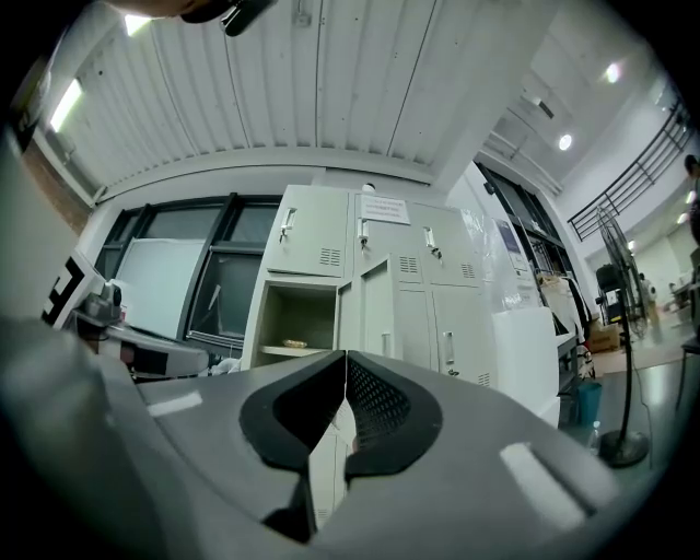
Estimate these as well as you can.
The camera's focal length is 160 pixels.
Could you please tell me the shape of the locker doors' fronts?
Roughly rectangular
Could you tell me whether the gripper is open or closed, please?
It looks closed, with its tips together
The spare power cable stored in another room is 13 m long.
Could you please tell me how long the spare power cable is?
13 m
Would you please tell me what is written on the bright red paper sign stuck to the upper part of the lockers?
The sign on the lockers is white rather than bright red, and its writing is too small to read clearly.
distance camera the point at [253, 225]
5.1 ft.
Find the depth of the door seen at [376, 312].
1.1 ft.
